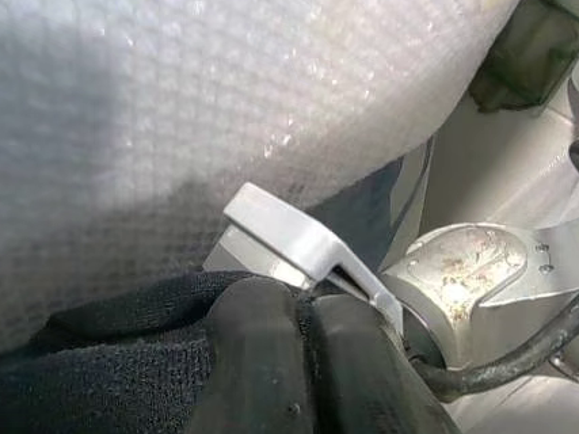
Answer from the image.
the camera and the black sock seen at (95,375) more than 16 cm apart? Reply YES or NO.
NO.
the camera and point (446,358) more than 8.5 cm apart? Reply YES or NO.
YES.
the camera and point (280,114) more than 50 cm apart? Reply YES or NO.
NO.
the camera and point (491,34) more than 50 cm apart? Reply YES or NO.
NO.
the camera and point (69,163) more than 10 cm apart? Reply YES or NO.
YES.
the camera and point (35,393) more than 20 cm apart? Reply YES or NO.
NO.
